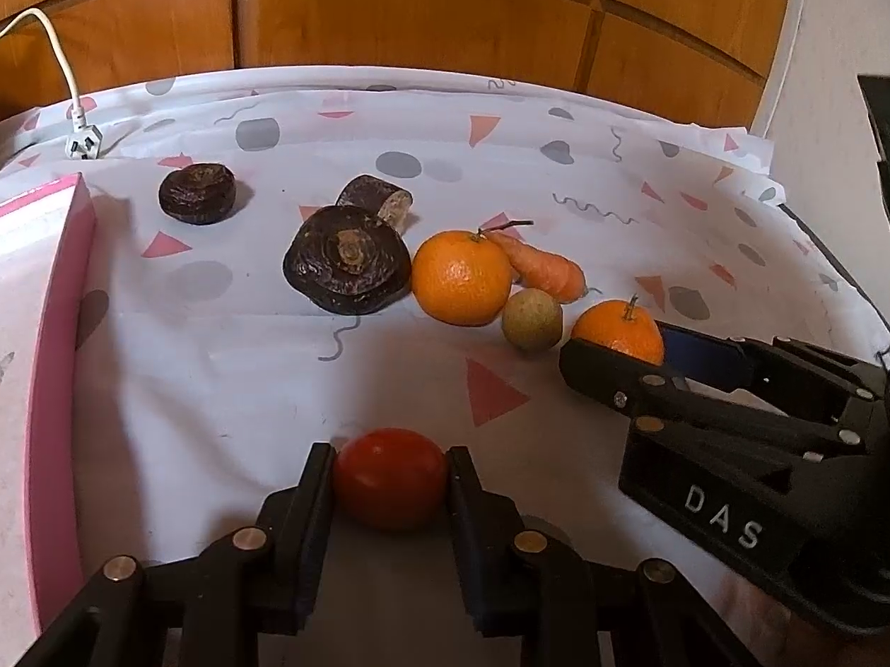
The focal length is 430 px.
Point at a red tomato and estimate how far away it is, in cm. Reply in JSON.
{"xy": [391, 480], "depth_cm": 10.3}
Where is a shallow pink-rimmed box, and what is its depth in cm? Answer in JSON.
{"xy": [59, 345], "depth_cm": 11.9}
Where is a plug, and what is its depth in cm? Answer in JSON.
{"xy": [82, 144], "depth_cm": 26.1}
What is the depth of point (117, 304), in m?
0.157
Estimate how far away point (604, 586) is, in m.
0.067
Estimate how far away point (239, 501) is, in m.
0.113
